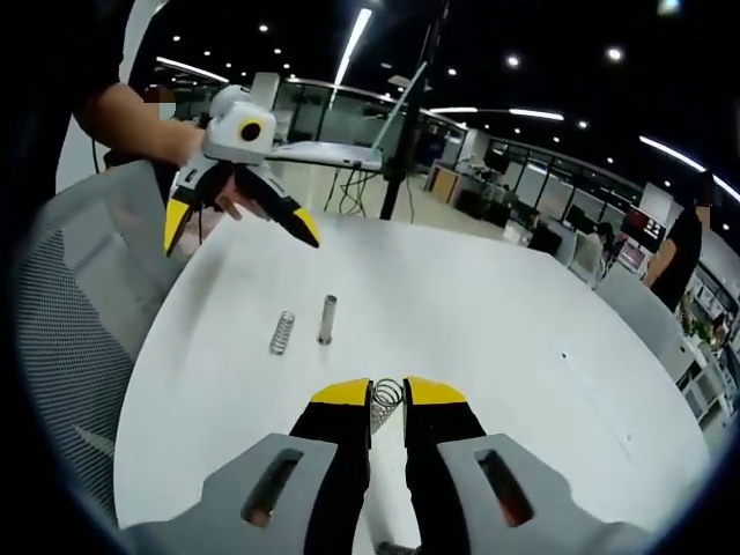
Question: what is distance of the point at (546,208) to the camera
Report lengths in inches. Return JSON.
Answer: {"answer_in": 180.0}

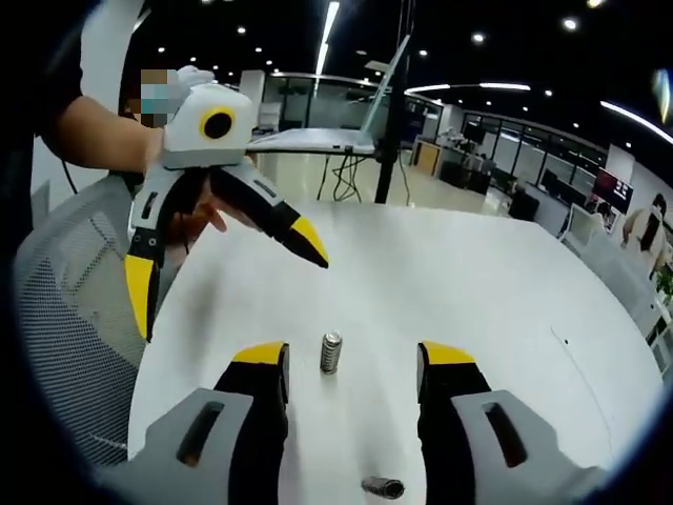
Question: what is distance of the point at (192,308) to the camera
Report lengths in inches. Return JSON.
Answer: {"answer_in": 8.4}

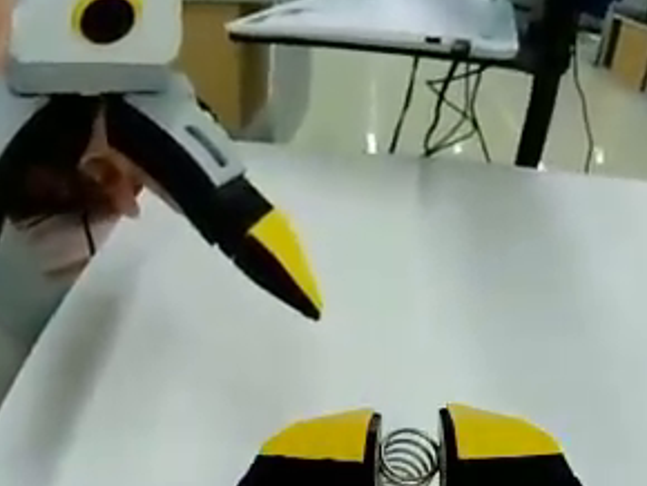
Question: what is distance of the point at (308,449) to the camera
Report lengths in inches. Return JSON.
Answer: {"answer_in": 3.6}

